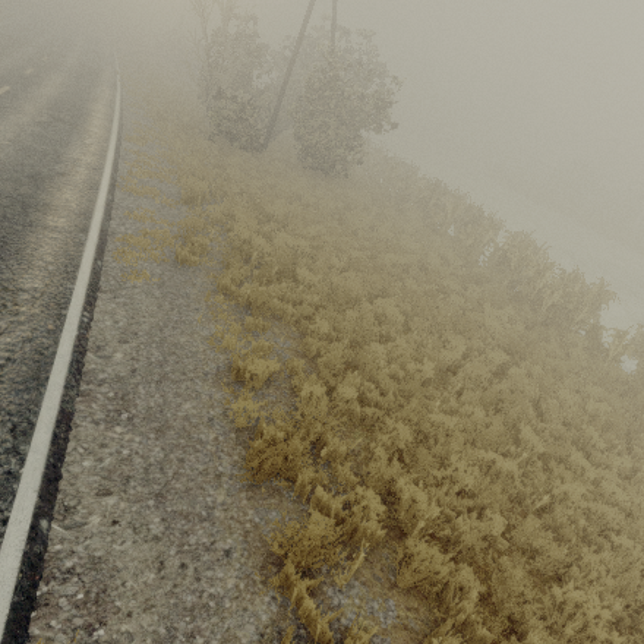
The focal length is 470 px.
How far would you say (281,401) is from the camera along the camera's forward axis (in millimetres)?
7502

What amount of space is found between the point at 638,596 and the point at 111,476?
6614mm

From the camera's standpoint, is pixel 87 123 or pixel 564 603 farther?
pixel 87 123

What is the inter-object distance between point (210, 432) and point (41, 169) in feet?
31.6

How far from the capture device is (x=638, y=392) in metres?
11.4

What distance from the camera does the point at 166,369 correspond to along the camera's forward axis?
7388mm

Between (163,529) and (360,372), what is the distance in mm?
4531

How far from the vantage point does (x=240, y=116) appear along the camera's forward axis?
20.9 meters

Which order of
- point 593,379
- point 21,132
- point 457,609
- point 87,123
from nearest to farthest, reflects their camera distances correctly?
point 457,609 < point 593,379 < point 21,132 < point 87,123

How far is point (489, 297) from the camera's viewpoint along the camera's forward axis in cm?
1397

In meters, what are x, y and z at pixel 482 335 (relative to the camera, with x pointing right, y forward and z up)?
(4.20, 11.83, -0.34)

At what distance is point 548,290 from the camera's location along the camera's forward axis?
1409cm

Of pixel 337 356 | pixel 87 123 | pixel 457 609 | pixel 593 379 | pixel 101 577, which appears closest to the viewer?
pixel 101 577

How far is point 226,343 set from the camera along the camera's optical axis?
8.27 m

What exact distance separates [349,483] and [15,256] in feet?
22.2

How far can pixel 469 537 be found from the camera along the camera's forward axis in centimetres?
585

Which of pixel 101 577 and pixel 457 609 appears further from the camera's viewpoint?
pixel 457 609

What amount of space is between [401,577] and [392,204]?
63.5ft

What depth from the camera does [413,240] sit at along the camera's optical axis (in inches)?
726

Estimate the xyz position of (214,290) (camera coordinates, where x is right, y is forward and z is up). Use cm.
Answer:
(-218, 999, 69)

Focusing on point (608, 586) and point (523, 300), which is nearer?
point (608, 586)

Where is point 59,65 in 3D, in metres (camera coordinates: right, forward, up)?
(-14.23, 26.52, 14.16)
